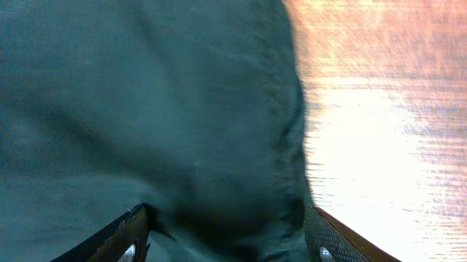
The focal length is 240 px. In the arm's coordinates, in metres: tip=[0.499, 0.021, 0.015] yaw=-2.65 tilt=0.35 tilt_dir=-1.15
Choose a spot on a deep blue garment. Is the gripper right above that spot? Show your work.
Deep blue garment: at (151, 99)
Where the gripper would land: (230, 198)
Offset right in the picture ≈ -0.037 m
Offset up in the picture ≈ 0.048 m
Picture right, in the arm's axes = (cos(yaw), sin(yaw)) = (cos(-2.65), sin(-2.65)) = (-0.882, -0.472)
Picture up, in the arm's axes = (-sin(yaw), cos(yaw)) = (0.472, -0.882)
Move = offset right · picture right + offset up · picture up = -0.037 · (-0.882, -0.472) + 0.048 · (0.472, -0.882) = (0.055, -0.025) m
New position = tip + move = (0.499, 0.021) + (0.055, -0.025) = (0.554, -0.004) m
Length of the move = √(0.055² + (-0.025)²) = 0.060 m
Lined up (within 0.02 m)? 0.060 ≥ 0.02, so no
